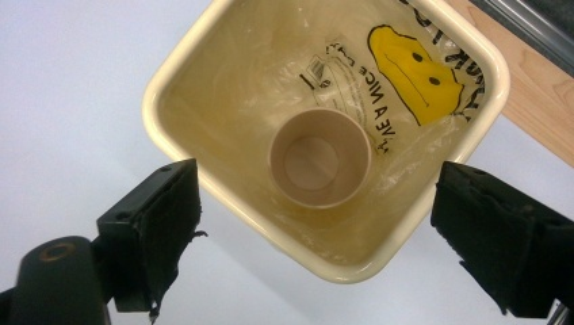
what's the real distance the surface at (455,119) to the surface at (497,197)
Approximately 11.2 cm.
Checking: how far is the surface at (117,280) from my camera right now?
Approximately 6.7 cm.
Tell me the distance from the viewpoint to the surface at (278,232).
Approximately 15.0 cm.
